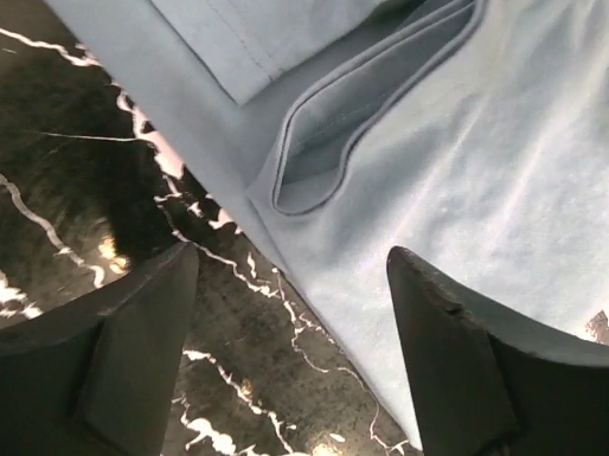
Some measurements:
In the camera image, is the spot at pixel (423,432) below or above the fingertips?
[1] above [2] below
[2] below
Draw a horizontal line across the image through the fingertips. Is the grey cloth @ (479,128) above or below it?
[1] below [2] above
[2] above
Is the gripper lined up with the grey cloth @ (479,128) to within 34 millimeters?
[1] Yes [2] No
[2] No
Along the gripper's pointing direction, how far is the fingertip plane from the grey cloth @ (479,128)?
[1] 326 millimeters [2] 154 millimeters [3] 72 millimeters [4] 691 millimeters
[3] 72 millimeters
